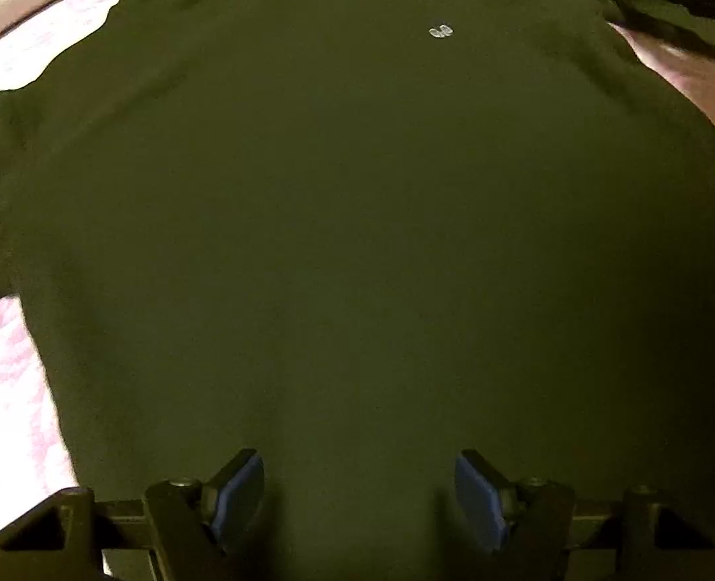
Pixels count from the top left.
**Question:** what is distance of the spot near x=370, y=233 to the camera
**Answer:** 0.248 metres

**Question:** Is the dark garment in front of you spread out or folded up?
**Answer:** Spread out

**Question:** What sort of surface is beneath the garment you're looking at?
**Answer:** A pink and white cloth

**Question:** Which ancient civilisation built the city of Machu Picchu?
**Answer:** The Inca

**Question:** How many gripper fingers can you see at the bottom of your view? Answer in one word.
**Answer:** Two

